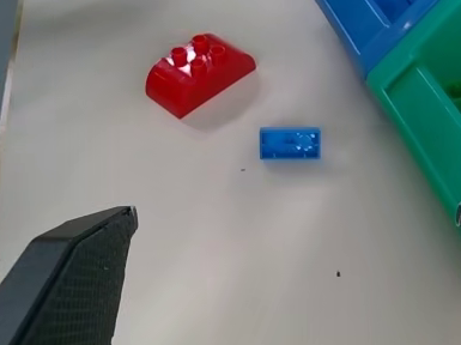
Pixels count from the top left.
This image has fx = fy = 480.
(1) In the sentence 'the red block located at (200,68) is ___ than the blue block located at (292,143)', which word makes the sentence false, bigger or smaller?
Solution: smaller
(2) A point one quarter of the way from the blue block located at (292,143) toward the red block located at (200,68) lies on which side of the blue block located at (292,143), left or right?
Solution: left
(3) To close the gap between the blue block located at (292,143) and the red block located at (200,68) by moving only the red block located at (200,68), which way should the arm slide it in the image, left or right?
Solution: right
